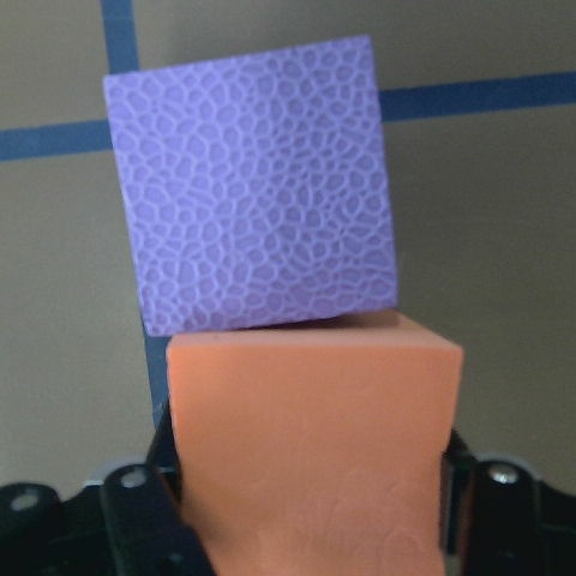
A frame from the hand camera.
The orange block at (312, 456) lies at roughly 4.7 inches from the camera.
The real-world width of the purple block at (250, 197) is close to 2.2 inches.
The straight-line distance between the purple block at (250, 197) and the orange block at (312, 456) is 2.2 inches.
